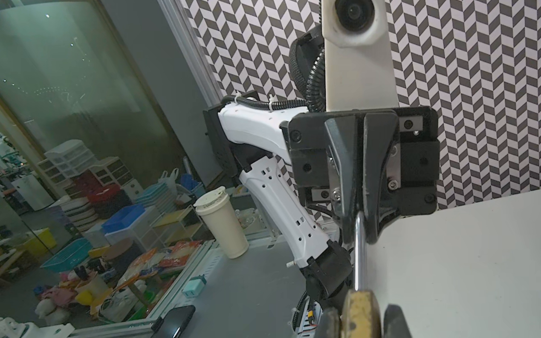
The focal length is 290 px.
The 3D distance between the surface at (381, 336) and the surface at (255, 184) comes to 463 millimeters.
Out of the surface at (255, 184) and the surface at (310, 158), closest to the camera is the surface at (310, 158).
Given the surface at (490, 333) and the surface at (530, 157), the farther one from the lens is the surface at (530, 157).
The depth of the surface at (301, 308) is 629 millimeters.
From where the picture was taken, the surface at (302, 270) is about 531 millimeters away.
